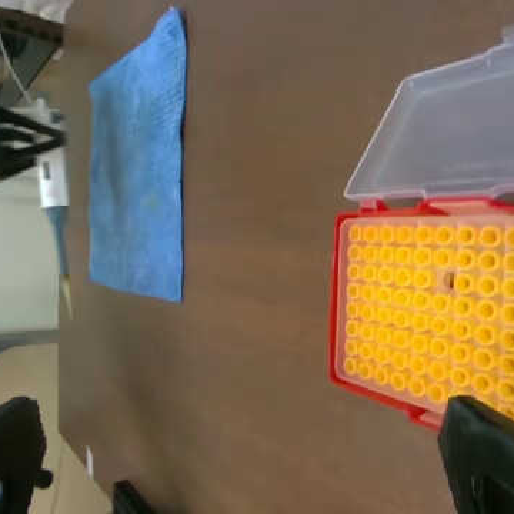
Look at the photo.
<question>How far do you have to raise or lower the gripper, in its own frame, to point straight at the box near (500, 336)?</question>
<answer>1.1 inches down.</answer>
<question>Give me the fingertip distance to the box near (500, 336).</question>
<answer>~4.4 inches.</answer>
